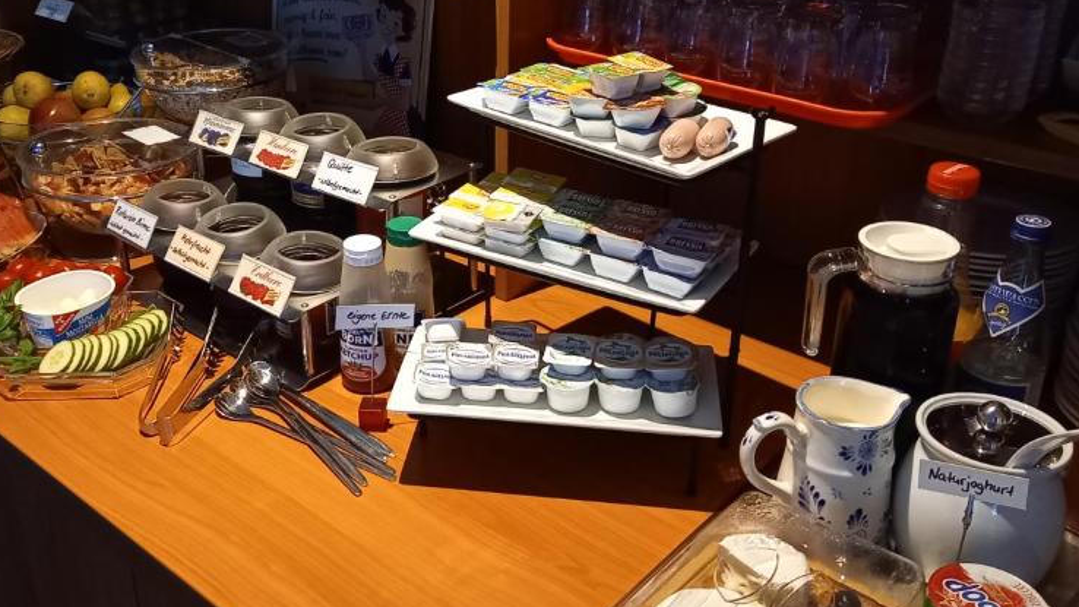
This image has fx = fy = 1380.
What would you say the width of the white ceramic pot with lid is, in centimeters?
Answer:
13.5 centimetres
Depth of the white tray seen at (632, 157) from the viewer, in centimeters?
Answer:
111.6 centimetres
The white tray seen at (632, 157) — real length, in centimeters?
Answer:
28.2 centimetres
How far apart, point to point, are the white ceramic pot with lid seen at (987, 483) and the white tray seen at (632, 157), in centimeters?
Answer:
36.2 centimetres
Depth estimate for the bottle with blue label seen at (1012, 321), please. Answer in centimeters.
Answer:
111.3 centimetres
Figure out whether the white ceramic pot with lid or the bottle with red cap seen at (958, 225) is nearer the camera.
Answer:
the white ceramic pot with lid
